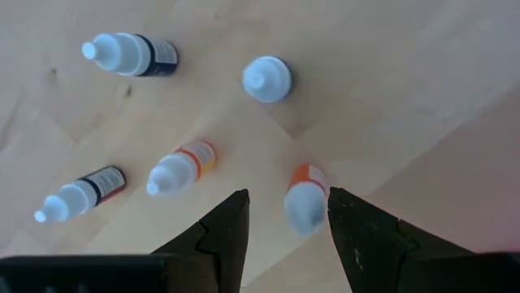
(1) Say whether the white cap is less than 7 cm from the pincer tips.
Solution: yep
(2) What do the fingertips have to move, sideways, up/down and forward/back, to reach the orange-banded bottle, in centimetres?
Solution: 0.9 cm right, 0.1 cm down and 0.0 cm forward
